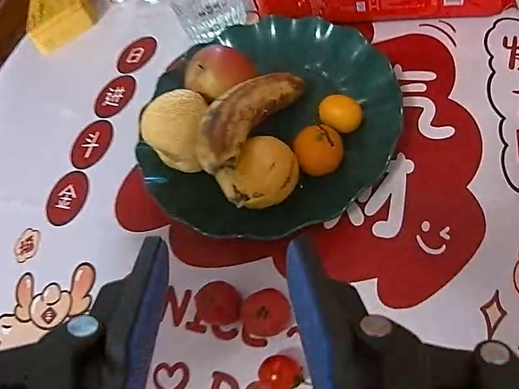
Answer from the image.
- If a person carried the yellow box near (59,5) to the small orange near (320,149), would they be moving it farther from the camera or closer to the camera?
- closer
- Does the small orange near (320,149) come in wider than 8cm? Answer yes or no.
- no
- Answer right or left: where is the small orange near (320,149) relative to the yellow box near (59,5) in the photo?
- right
